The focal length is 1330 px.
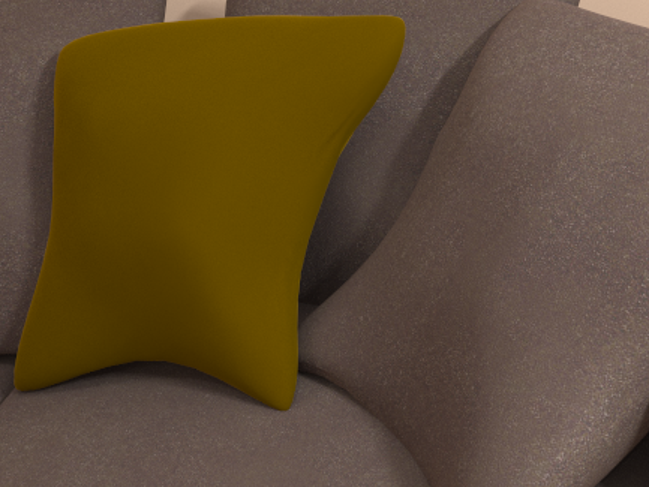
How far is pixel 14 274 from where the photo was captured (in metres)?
2.17

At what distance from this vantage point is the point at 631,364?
1.35 m

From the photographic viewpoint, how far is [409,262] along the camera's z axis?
66.3 inches

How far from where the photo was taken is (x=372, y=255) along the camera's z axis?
1.86 m

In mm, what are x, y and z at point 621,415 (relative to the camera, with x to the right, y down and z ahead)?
(305, 178, 1357)

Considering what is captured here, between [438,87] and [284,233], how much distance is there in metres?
0.33

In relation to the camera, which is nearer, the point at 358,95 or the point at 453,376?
the point at 453,376

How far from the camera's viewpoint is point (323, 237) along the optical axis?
205 centimetres

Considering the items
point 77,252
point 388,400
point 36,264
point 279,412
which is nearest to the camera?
point 388,400

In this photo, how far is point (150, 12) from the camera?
228 cm

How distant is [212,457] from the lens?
175 cm

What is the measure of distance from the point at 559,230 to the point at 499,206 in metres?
0.12

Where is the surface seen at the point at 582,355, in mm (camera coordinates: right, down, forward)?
(266, 117, 1364)

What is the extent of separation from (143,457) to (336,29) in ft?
2.06

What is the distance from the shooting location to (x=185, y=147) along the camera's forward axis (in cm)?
184

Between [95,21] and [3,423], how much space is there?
2.22 ft

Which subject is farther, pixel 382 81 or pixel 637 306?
pixel 382 81

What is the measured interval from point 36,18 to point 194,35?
0.39 m

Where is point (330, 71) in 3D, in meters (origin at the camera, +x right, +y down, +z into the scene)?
(0.01, -0.23, 1.81)

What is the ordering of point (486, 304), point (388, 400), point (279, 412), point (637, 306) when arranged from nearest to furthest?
point (637, 306), point (486, 304), point (388, 400), point (279, 412)

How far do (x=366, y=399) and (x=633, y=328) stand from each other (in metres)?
0.49

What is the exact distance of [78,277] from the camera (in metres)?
1.97

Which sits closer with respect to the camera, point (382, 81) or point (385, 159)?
point (382, 81)
